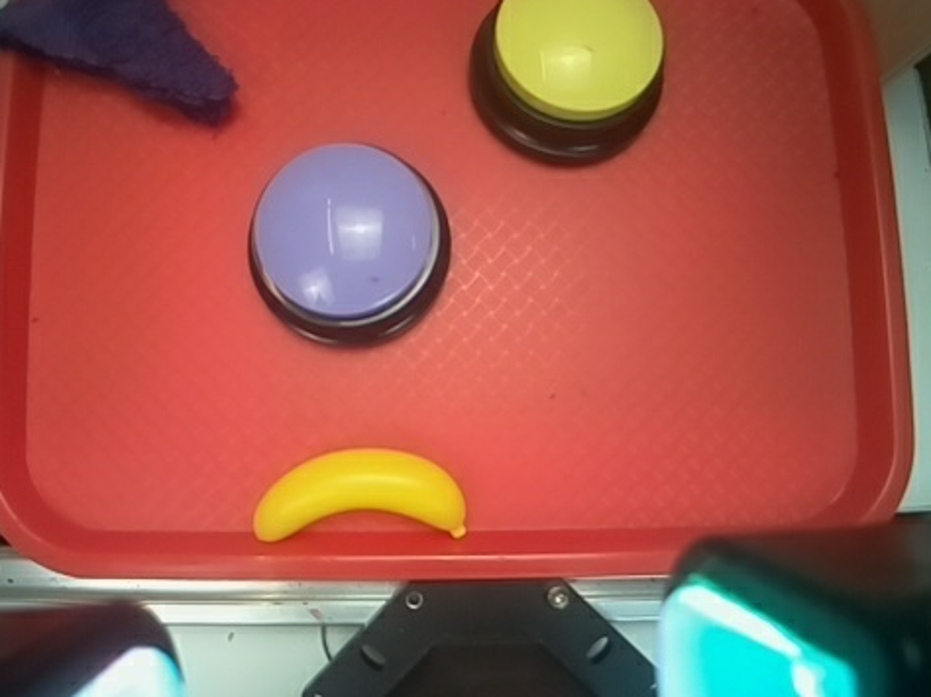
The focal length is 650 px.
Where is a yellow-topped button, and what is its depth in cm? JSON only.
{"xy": [574, 55], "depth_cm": 25.8}
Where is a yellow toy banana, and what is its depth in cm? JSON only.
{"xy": [356, 493], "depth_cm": 25.9}
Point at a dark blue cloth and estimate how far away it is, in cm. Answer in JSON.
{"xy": [110, 32], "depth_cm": 27.4}
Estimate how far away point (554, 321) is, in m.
0.28
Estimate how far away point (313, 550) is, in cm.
26.8
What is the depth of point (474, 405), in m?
0.28
